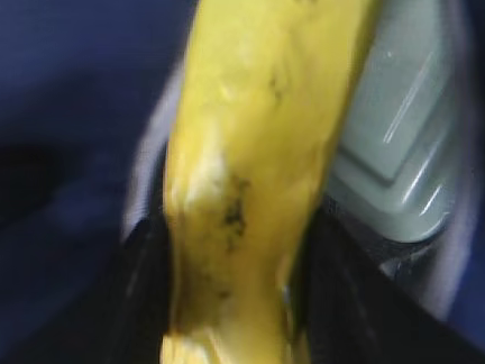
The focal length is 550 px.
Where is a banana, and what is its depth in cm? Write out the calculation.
Pixel: (282, 33)
Endpoints: (170, 142), (329, 165)
Size in the image = sqrt((329 - 170)**2 + (165 - 142)**2) = 161 px
Physical size ~ 3.3 cm
Depth = focal length * physical size / size in the image = 550 * 3.3 / 161 = 11.3 cm
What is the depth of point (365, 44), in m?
0.106
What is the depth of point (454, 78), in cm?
13.4
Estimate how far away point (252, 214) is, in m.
0.109
